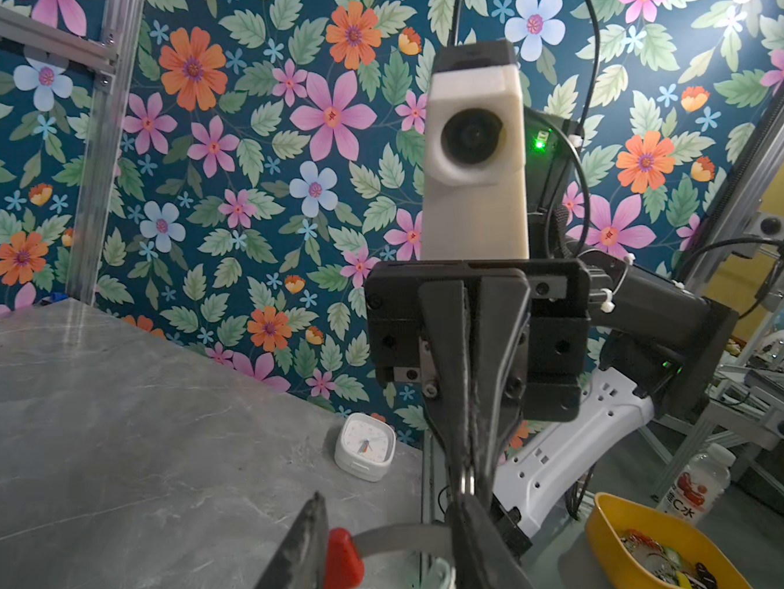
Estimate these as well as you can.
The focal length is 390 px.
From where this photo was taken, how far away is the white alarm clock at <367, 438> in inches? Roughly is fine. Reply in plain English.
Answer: 25 in or so.
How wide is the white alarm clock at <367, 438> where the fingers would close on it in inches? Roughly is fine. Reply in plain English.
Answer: Probably around 4 in.
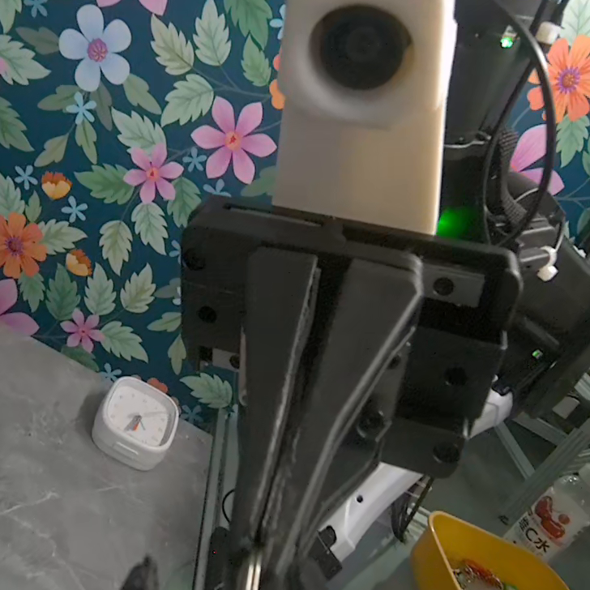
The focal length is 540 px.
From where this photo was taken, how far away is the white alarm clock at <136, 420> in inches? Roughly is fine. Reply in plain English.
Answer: 25 in or so.
